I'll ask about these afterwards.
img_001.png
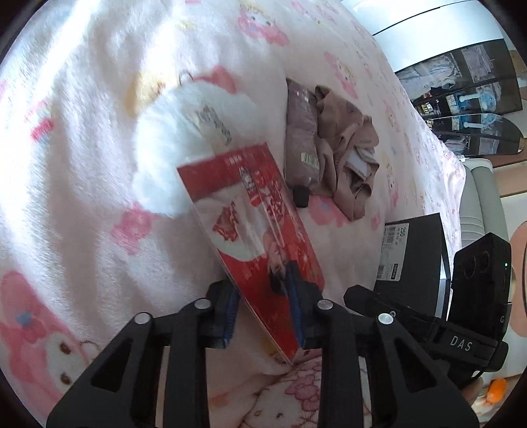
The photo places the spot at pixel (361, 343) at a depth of 6 cm.
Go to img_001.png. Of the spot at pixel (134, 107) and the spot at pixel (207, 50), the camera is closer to the spot at pixel (134, 107).
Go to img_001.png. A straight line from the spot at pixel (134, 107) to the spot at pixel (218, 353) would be 15 cm long.
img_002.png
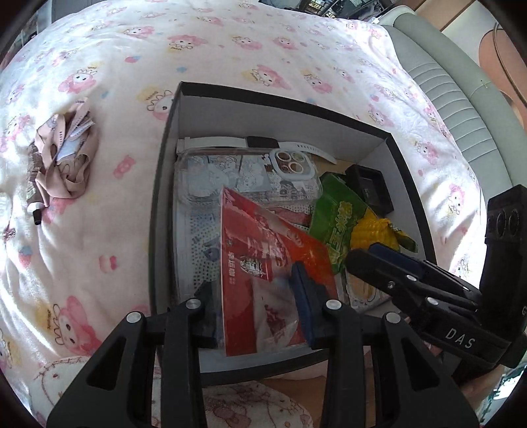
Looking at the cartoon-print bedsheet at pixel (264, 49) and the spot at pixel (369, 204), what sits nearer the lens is the spot at pixel (369, 204).
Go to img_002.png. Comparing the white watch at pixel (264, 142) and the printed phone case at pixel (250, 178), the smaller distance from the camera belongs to the printed phone case.
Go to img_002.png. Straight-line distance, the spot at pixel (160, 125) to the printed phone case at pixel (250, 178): 15 cm.
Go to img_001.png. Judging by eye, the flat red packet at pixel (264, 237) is 12 cm from the camera.
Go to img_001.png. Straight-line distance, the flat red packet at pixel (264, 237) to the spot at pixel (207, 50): 15 cm.
